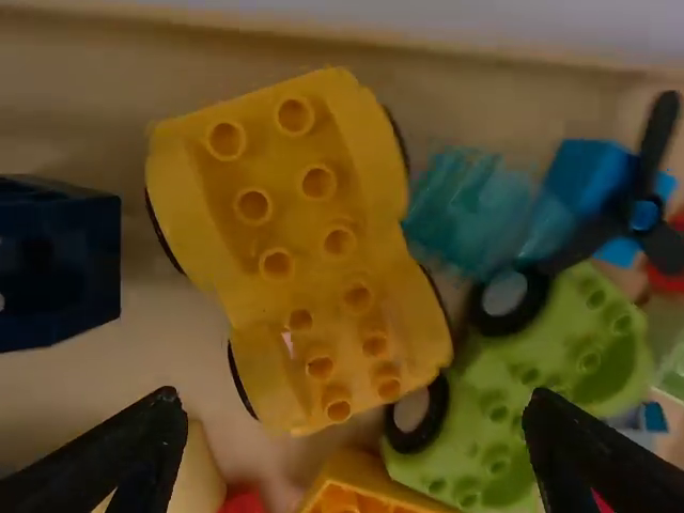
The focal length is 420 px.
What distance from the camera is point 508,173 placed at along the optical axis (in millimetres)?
114

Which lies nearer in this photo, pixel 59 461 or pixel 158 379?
pixel 59 461

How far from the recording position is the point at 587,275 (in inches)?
5.20

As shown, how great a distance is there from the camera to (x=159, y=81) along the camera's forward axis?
11.0 centimetres

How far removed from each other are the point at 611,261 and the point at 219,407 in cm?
13.9

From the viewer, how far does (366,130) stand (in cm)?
9.8

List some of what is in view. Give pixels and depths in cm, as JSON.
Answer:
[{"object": "little black propeller", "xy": [643, 203], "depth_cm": 12.3}]

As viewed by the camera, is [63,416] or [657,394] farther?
[657,394]

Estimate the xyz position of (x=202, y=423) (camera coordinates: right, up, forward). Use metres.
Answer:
(-0.052, -0.057, 0.144)

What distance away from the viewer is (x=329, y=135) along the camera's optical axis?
0.330 ft

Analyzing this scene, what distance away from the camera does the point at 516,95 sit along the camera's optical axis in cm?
13.3

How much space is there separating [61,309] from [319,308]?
0.061 metres

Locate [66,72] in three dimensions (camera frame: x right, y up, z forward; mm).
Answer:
(-73, 48, 105)

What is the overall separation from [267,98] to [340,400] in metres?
0.083

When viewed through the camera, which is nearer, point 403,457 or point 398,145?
point 398,145

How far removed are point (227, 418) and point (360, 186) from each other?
9.7 cm

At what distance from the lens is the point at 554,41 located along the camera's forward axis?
0.428 ft

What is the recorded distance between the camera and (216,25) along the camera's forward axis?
0.109 metres
